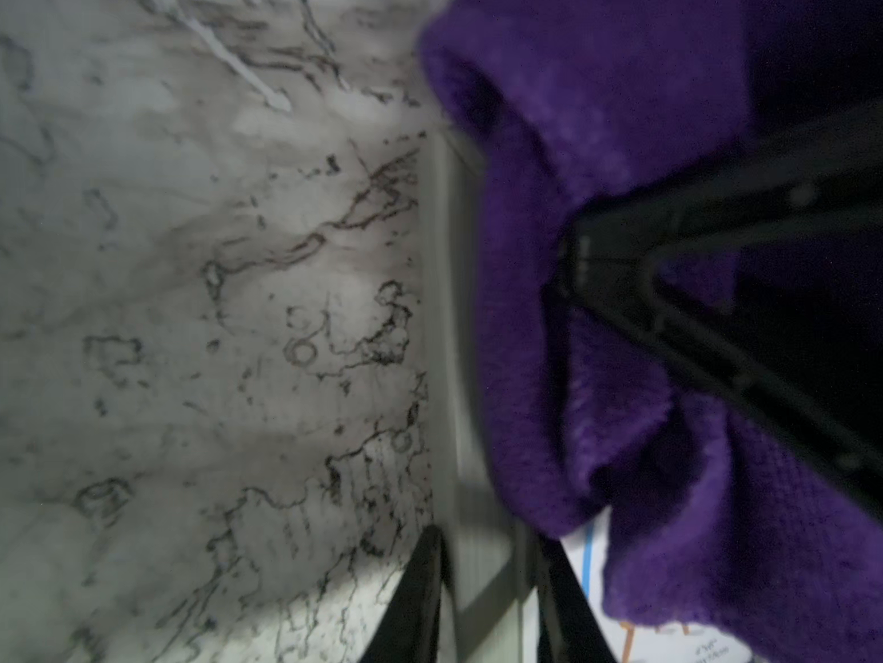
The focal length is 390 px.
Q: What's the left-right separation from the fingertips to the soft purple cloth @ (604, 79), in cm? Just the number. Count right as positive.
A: 1.8
